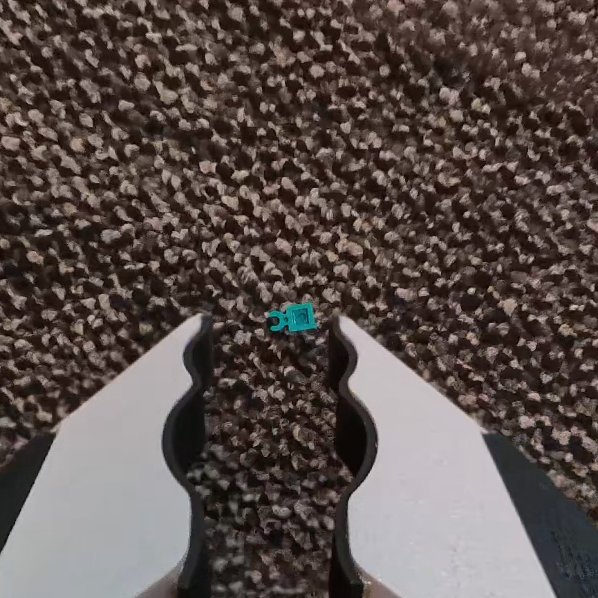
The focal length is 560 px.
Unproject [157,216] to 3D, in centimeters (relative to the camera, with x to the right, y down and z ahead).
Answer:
(-4.5, -2.4, 18.0)

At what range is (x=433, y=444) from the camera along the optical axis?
9.1cm

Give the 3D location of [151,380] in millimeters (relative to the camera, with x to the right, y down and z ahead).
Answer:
(-29, 17, 106)

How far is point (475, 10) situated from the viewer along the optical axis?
18.8 cm

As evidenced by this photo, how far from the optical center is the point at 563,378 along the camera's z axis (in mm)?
176

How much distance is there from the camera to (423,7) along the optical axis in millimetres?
188

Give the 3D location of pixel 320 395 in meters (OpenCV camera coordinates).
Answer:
(0.006, 0.032, 0.175)

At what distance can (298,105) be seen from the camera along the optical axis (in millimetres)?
184

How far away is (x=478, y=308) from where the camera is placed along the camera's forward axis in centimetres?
17.8

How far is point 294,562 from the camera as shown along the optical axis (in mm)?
169

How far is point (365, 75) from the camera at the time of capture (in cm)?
18.5

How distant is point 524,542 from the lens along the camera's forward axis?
73mm
